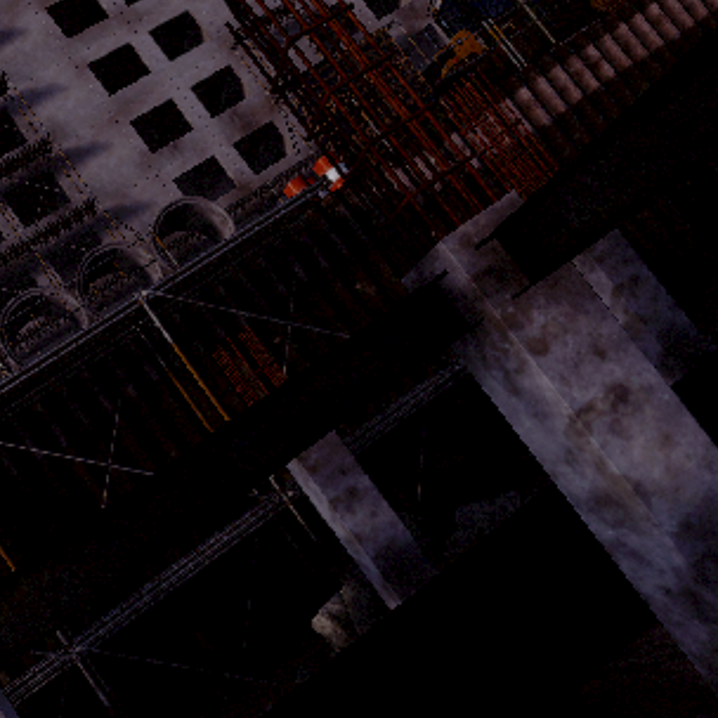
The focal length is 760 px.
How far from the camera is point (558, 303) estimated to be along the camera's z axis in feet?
15.7

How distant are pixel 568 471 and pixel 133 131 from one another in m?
40.2

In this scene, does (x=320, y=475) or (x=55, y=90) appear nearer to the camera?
(x=320, y=475)

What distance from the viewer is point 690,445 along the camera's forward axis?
4773 mm

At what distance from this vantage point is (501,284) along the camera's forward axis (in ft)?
15.4

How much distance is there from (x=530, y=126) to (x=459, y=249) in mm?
13588

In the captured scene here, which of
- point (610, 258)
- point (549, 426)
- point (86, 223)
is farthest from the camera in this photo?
point (86, 223)

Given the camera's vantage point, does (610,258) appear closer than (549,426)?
No

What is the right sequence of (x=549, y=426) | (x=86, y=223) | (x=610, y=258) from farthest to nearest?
(x=86, y=223) > (x=610, y=258) > (x=549, y=426)

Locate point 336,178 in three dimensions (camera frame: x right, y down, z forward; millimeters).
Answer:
(-605, -3696, 16423)

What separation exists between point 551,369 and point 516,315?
369 millimetres

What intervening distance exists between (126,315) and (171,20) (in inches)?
1427

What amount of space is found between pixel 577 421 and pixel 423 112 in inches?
81.0

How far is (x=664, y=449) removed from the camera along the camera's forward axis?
4710 millimetres

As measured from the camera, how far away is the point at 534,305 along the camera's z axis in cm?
472

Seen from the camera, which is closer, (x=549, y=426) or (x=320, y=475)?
(x=549, y=426)

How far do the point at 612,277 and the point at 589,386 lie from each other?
6.99 m

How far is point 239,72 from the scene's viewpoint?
4349cm

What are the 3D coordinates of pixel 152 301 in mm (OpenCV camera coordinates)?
(-3614, -995, 12826)

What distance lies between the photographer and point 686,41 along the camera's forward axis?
19179 millimetres

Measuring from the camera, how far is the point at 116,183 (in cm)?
3938

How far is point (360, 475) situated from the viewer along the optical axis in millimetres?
9351

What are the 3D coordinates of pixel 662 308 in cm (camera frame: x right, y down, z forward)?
(394, -61, 1136)
